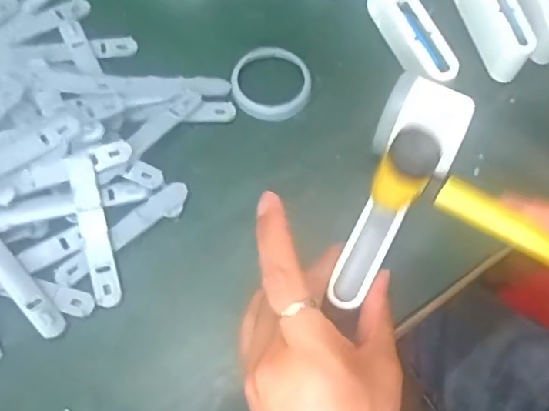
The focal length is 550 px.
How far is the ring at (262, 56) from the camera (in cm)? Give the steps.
Opposite edges: (229, 83), (312, 83)
Real size ≈ 6.1 cm
Size in pixels = 312 − 229 = 83 px
Depth = focal length × real size ÷ size in pixels = 550 × 6.1 ÷ 83 = 40.4 cm
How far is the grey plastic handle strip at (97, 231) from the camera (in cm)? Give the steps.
Opposite edges: (77, 156), (111, 308)
Real size ≈ 9.7 cm
Size in pixels = √((111 − 77)² + (308 − 156)²) = 156 px
Depth = focal length × real size ÷ size in pixels = 550 × 9.7 ÷ 156 = 34.2 cm
